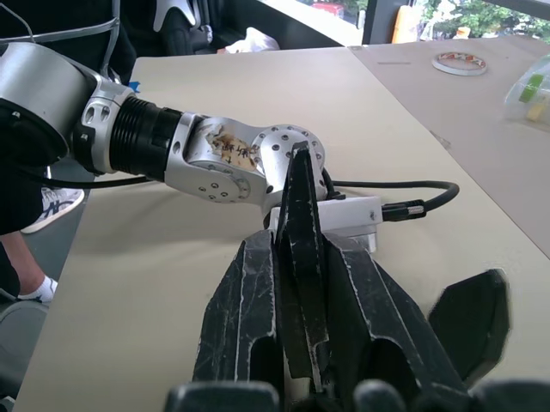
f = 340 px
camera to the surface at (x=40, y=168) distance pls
248 mm
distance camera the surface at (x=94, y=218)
294 mm
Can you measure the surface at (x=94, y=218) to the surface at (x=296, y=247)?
268 mm
